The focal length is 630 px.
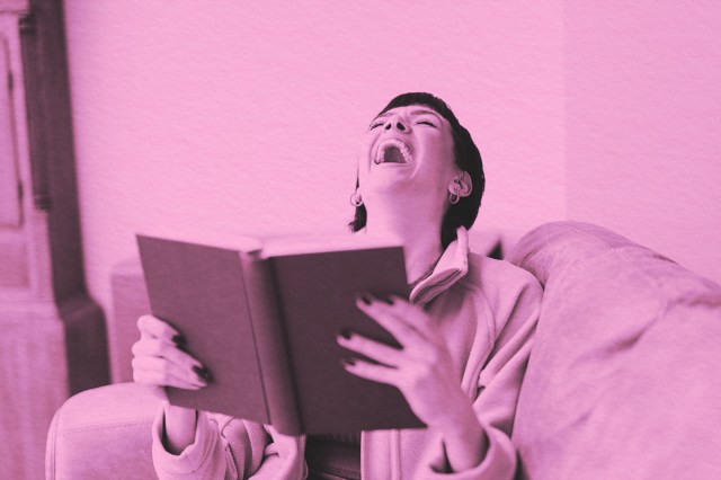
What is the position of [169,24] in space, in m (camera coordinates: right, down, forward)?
(-0.64, -0.73, 2.12)

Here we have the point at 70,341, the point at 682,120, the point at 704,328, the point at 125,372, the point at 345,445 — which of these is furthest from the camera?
the point at 70,341

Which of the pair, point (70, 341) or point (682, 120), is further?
point (70, 341)

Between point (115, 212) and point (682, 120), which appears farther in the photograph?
point (115, 212)

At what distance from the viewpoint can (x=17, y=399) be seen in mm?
1984

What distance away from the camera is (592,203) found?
1490 millimetres

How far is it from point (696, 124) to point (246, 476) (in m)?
1.06

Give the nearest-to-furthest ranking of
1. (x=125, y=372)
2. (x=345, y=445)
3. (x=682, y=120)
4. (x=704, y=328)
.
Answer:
(x=704, y=328), (x=345, y=445), (x=682, y=120), (x=125, y=372)

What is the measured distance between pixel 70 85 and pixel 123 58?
23cm

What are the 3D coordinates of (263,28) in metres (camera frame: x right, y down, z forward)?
(-0.32, -0.69, 2.04)

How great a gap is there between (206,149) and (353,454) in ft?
4.59

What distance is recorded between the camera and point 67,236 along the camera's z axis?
221 cm

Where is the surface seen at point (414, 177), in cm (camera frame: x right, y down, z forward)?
(9, -10, 101)

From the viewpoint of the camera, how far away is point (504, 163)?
70.9 inches

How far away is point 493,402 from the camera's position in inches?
34.0

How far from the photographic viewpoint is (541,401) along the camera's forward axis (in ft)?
2.47

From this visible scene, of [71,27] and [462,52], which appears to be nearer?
[462,52]

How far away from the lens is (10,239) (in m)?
1.98

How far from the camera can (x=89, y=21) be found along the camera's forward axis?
2.19 meters

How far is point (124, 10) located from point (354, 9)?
820mm

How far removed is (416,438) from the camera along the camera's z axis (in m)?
0.91

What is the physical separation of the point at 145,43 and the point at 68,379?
1144 millimetres

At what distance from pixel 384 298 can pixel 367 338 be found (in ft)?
0.17
